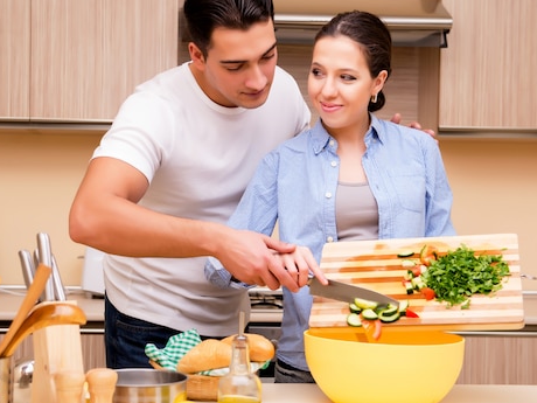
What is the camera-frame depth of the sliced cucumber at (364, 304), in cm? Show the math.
Edges: (354, 302), (376, 307)
True size across the view ≈ 4.0 cm
Apparent size = √((376 - 354)² + (307 - 302)²) = 23 px
Focal length ≈ 910 px
Depth = focal length · true size / apparent size = 910 · 4.0 / 23 = 158.3 cm
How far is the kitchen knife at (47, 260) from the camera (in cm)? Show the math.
Edges: (42, 232), (47, 301)
True size across the view ≈ 10.7 cm
Apparent size = √((47 - 42)² + (301 - 232)²) = 69 px
Depth = focal length · true size / apparent size = 910 · 10.7 / 69 = 141.1 cm
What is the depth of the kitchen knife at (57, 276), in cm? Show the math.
Edges: (53, 254), (59, 301)
True size across the view ≈ 7.7 cm
Apparent size = √((59 - 53)² + (301 - 254)²) = 47 px
Depth = focal length · true size / apparent size = 910 · 7.7 / 47 = 149.1 cm
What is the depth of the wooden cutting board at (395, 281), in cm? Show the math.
Edges: (313, 298), (522, 290)
True size across the view ≈ 36.9 cm
Apparent size = √((522 - 313)² + (298 - 290)²) = 209 px
Depth = focal length · true size / apparent size = 910 · 36.9 / 209 = 160.7 cm
